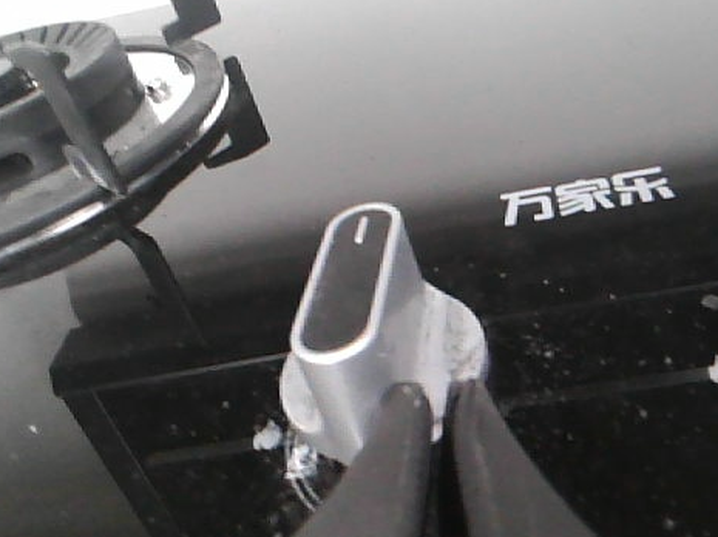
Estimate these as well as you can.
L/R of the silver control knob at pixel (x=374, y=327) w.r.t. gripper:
left
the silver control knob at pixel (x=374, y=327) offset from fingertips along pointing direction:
0.019 meters
